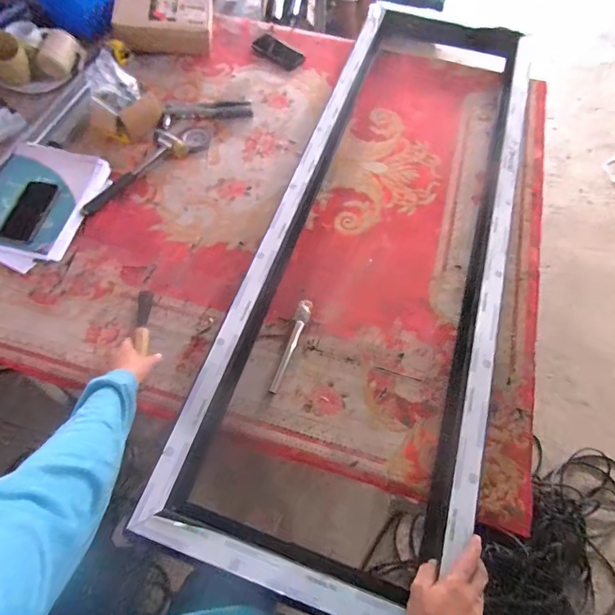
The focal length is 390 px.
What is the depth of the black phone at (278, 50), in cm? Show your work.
Edge pixels: (255, 39), (300, 66)
True size across the line of sight: about 15.7 cm
Size in pixels = sqrt((300 - 255)^2 + (66 - 39)^2) = 52 px
Depth = focal length * true size / size in pixels = 390 * 15.7 / 52 = 117.8 cm
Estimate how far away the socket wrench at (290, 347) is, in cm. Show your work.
Edge pixels: (307, 300), (275, 394)
True size across the line of sight: about 19.4 cm
Size in pixels = sqrt((307 - 275)^2 + (394 - 300)^2) = 99 px
Depth = focal length * true size / size in pixels = 390 * 19.4 / 99 = 76.4 cm
